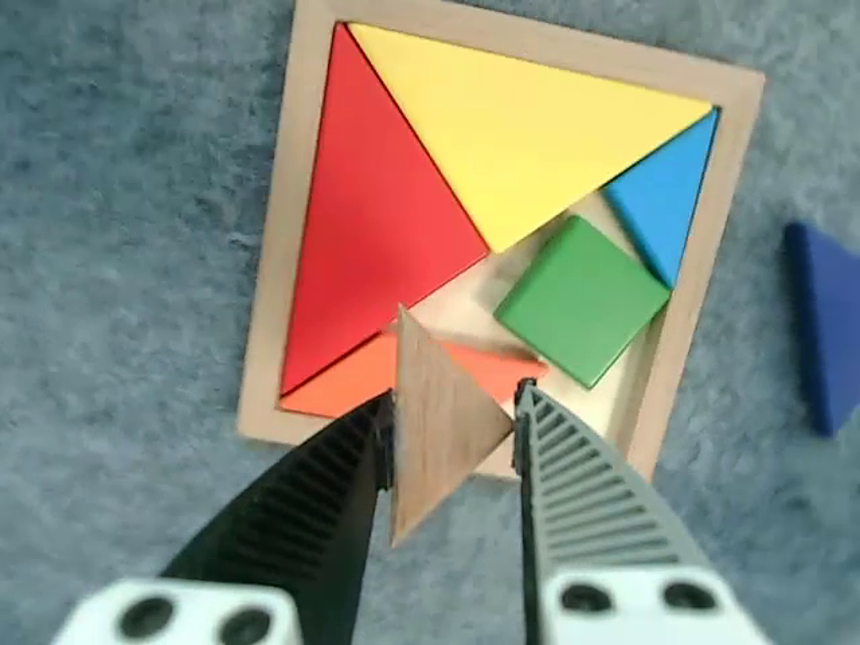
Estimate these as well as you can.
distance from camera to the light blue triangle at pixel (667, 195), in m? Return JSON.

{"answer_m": 0.163}

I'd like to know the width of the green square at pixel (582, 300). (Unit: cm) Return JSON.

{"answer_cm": 3.6}

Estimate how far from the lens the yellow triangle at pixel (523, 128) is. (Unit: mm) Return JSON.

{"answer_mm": 156}

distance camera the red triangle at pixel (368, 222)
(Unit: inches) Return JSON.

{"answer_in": 6.2}

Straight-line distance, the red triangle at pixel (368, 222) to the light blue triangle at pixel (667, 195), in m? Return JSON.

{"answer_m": 0.080}

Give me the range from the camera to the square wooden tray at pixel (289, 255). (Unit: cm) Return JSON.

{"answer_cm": 15.9}

